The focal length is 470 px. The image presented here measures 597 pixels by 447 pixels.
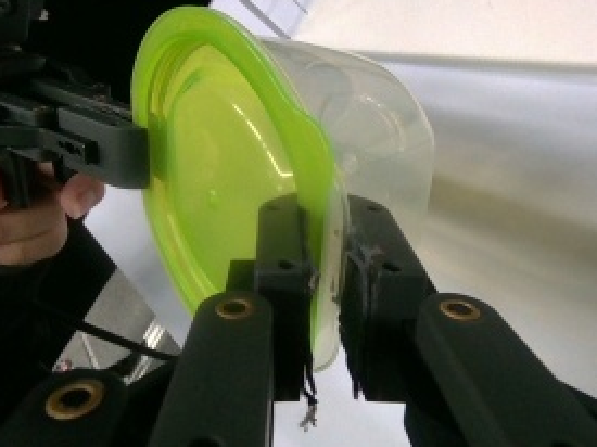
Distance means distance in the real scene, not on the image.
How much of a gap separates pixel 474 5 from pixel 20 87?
24.6cm

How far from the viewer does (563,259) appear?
0.681 ft

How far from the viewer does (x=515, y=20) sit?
0.25 meters

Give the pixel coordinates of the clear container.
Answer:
[367,118]

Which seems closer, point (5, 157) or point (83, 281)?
point (5, 157)

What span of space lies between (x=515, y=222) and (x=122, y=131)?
17.9 centimetres

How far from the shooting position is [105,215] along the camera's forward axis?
52.5 cm

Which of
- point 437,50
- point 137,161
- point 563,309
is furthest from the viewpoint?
point 437,50

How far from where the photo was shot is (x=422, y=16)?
299 mm

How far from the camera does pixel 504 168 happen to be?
0.24 meters

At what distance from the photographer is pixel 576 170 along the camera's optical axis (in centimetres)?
21.8

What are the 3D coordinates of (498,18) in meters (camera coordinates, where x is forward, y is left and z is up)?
(0.260, -0.108, 0.112)

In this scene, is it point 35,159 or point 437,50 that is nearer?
point 35,159

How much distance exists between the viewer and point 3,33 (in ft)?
0.69

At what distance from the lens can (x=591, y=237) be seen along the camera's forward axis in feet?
0.67

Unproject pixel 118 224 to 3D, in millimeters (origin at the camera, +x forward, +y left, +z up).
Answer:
(495, 193, -1)

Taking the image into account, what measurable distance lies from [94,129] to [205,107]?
61 millimetres

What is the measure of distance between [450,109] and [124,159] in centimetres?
19.0

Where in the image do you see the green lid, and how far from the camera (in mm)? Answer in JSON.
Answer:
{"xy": [226, 159], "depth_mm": 132}
